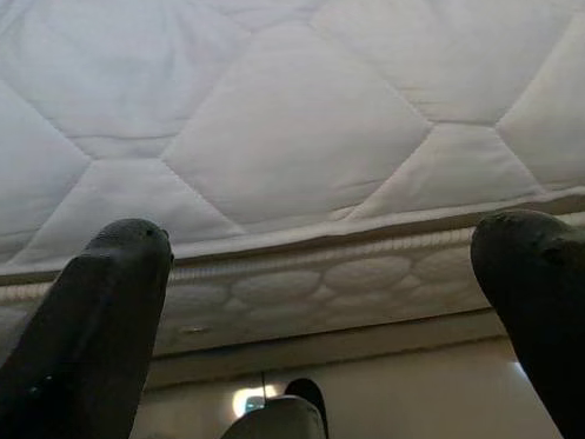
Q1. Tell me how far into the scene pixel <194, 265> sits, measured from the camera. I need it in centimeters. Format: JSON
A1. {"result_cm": 29.7}

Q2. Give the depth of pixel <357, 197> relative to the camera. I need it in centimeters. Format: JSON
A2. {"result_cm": 27.3}

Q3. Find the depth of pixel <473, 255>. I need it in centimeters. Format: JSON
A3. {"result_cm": 10.6}

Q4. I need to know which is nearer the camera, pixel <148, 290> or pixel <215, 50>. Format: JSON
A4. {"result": "pixel <148, 290>"}

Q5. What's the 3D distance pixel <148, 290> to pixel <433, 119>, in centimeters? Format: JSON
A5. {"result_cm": 22.1}

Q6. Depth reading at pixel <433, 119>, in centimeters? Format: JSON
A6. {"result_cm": 26.8}

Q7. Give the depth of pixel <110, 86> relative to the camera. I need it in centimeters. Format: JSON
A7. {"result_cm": 25.6}

